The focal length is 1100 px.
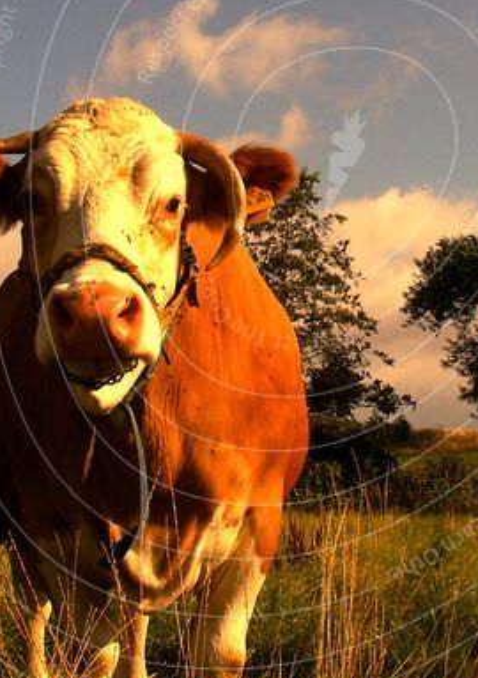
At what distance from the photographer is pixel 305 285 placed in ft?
82.9

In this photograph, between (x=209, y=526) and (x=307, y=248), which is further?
(x=307, y=248)

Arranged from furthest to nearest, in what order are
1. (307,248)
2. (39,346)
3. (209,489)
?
(307,248), (209,489), (39,346)

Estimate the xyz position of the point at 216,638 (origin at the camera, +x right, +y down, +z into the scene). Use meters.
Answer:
(-0.12, 1.80, 6.96)

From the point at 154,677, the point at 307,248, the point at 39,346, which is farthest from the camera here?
the point at 307,248

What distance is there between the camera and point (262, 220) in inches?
282

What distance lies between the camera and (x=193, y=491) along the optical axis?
21.8 feet

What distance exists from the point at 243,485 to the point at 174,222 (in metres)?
1.85

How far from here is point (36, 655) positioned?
22.1ft

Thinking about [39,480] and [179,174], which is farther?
[39,480]

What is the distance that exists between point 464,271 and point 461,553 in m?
20.5

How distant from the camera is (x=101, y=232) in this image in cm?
532

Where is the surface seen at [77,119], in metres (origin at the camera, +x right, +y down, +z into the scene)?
(-0.87, -1.19, 5.93)

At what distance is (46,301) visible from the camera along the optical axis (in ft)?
16.4

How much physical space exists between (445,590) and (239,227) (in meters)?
4.37

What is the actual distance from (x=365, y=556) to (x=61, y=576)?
2.86m

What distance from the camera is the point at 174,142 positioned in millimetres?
6042

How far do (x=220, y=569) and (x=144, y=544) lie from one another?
1.95 ft

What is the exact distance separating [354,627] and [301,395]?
77.4 inches

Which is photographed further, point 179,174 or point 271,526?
point 271,526

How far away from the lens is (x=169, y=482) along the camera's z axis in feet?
21.4

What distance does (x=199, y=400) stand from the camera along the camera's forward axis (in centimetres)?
661

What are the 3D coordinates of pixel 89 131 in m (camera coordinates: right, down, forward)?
(-0.79, -1.09, 5.79)
